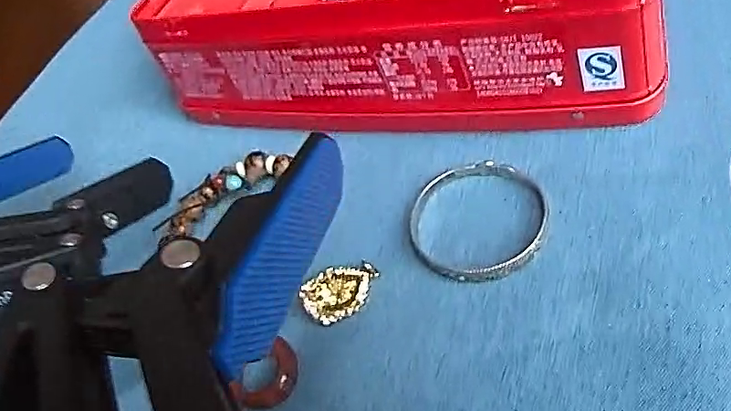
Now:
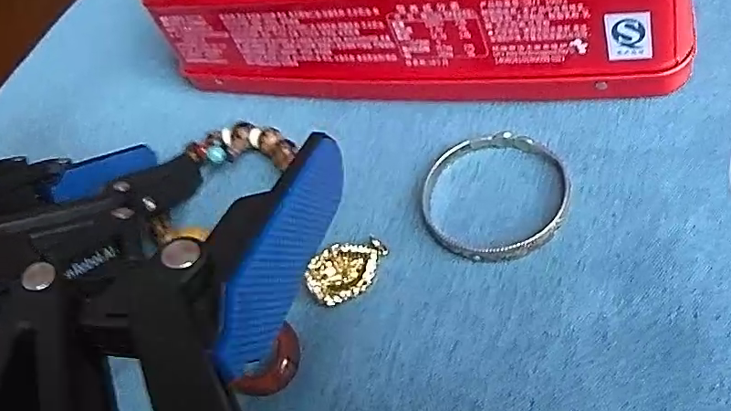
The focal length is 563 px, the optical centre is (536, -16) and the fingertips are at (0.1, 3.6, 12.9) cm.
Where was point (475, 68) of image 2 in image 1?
[458, 100]
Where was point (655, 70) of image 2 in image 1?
[628, 100]
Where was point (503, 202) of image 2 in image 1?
[486, 226]
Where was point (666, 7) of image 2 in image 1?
[636, 41]
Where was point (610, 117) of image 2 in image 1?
[586, 145]
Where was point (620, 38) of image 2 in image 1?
[593, 71]
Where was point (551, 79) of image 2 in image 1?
[530, 110]
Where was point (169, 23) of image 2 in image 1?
[168, 59]
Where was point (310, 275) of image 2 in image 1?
[306, 296]
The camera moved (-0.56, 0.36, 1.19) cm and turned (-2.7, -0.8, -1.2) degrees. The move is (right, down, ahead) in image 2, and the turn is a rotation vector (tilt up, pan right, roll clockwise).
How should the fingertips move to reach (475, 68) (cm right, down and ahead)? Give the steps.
In image 1: (458, 100)
Lens distortion: too large to triangulate
Depth ≈ 20.2 cm
Right of the camera = (x - centre x) · depth / focal length = (475 - 536) · 20.2 / 563 = -2.2 cm
Down from the camera = (y - centre y) · depth / focal length = (68 - (-16)) · 20.2 / 563 = 3.0 cm
From the fingertips = (right, down, depth) - fingertips = (-2.2, 3.0, 20.2) - (0.1, 3.6, 12.9) = (-2.3, -0.6, 7.3) cm
If I closed now, would that point be between the fingertips? no
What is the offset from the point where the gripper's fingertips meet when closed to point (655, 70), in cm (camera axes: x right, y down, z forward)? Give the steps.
In image 1: (628, 100)
Lens distortion: small
With the camera's turn undone = (628, 100) rotated by (2.7, 0.8, 1.2) degrees = (633, 75)
Disparity in x = 633 - 655 = -22 px
Pixels from centre = 633 - 536 = 97 px
Depth = (focal length · move right - pixels from centre · move ahead) / disparity = (563 · (-0.56) - 97 · 1.19) / (-22) = (-315.28 - 115.43) / (-22) = -430.71 / (-22) = 19.6 cm
Right of the camera = (x - centre x) · depth / focal length = (655 - 536) · 19.6 / 563 = 4.1 cm
Down from the camera = (y - centre y) · depth / focal length = (70 - (-16)) · 19.6 / 563 = 3.0 cm
From the fingertips = (right, down, depth) - fingertips = (4.1, 3.0, 19.6) - (0.1, 3.6, 12.9) = (4.0, -0.6, 6.7) cm
If I closed now, would that point be between the fingertips? no
